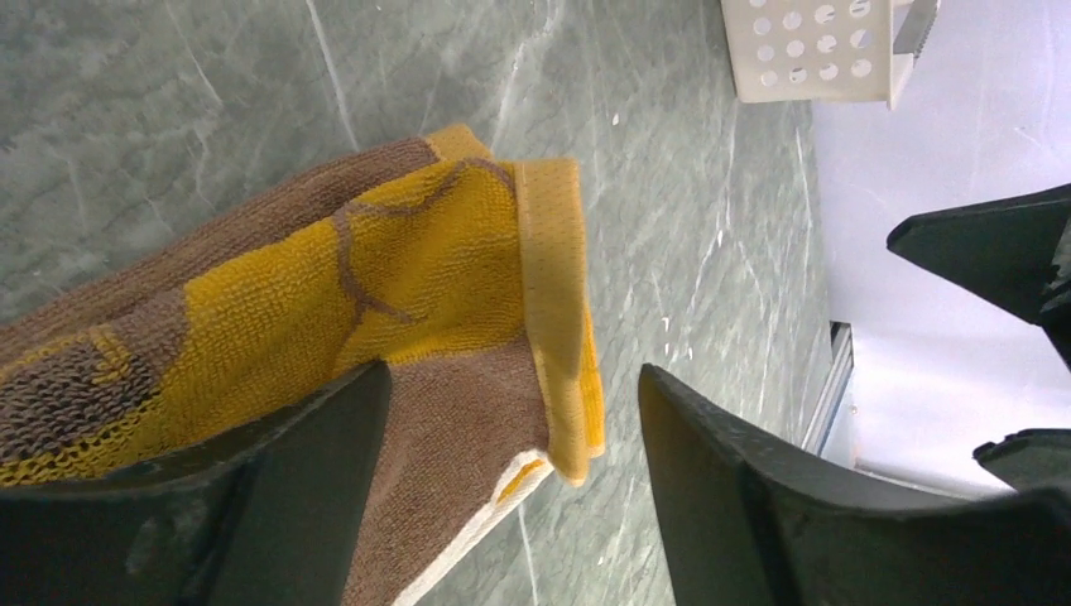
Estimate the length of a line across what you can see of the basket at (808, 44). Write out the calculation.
Physical size ≈ 10.6 cm
Opposite edges: (730, 54), (917, 54)
Size in pixels = 917 - 730 = 187 px
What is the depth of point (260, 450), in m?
0.084
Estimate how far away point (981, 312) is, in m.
0.539
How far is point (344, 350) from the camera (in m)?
0.134
